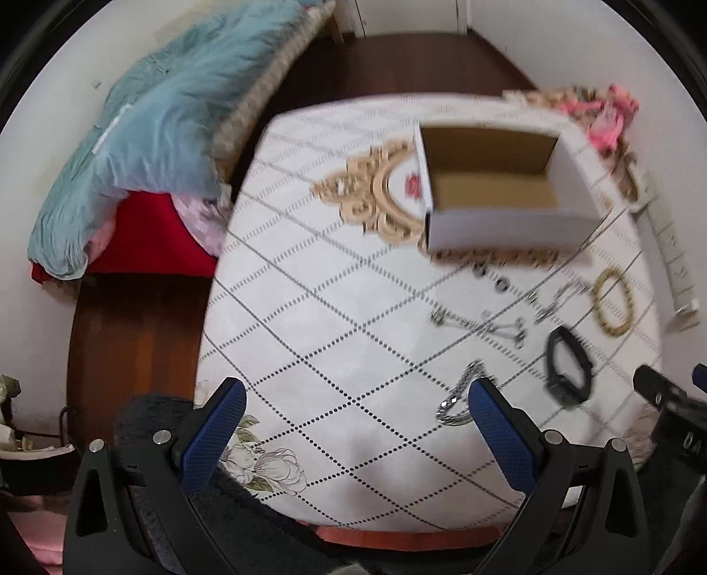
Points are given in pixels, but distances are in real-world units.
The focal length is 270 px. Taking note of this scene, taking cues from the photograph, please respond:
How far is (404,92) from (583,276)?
1258 mm

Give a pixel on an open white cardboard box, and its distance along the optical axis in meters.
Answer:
(495,185), 0.268 meters

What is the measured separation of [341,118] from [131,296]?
122.5cm

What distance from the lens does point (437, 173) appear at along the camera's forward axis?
28.6 cm

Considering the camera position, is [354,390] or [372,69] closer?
[354,390]

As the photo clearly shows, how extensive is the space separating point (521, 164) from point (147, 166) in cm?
55.9

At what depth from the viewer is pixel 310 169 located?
333mm

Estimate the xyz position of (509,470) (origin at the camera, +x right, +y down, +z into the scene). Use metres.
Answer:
(0.052, 0.057, 0.067)

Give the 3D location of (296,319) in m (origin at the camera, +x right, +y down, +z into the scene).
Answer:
(-0.059, 0.019, 0.267)

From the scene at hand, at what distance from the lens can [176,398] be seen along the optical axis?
26.8cm

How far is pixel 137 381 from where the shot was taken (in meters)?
0.82

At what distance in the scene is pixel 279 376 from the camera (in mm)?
252

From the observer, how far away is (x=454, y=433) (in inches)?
8.05

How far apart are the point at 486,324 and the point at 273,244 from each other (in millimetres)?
245

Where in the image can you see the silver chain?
(459, 397)

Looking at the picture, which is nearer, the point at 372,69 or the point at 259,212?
the point at 259,212

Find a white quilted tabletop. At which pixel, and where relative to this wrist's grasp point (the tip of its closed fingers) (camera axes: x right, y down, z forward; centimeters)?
(335, 309), offset (-1.9, -2.6, 13.2)

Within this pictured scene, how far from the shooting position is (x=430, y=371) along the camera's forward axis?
0.742ft

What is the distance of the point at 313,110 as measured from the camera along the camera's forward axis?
1.267 ft

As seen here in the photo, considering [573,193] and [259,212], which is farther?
[259,212]

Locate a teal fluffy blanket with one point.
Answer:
(145, 123)
